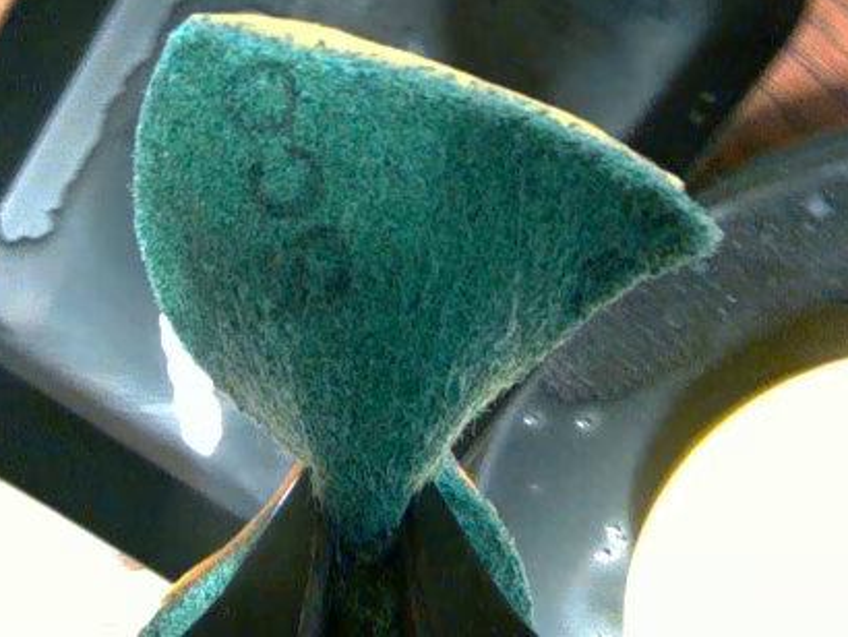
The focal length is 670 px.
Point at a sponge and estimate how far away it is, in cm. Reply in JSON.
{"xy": [396, 222], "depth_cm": 6.8}
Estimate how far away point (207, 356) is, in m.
0.081
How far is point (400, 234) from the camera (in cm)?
6.8
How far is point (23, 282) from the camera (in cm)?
24.1
